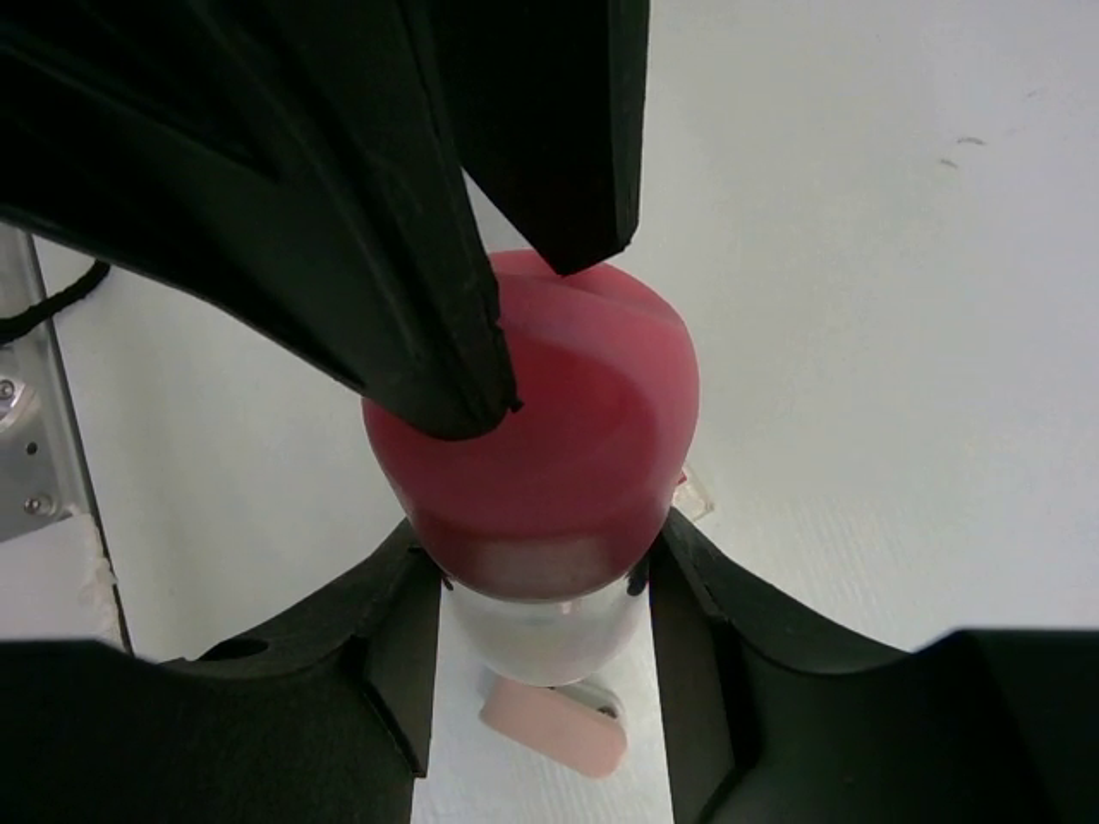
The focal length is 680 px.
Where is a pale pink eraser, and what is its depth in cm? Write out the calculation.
Pixel: (543, 720)
Endpoints: (491, 694), (622, 757)
Size in the image = √((622 − 491)² + (757 − 694)²) = 145 px
True size ≈ 6.1 cm
Depth = focal length × true size / size in the image = 680 × 6.1 / 145 = 28.6 cm
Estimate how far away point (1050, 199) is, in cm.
32.8
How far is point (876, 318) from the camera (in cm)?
32.6
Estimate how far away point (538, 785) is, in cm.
30.9
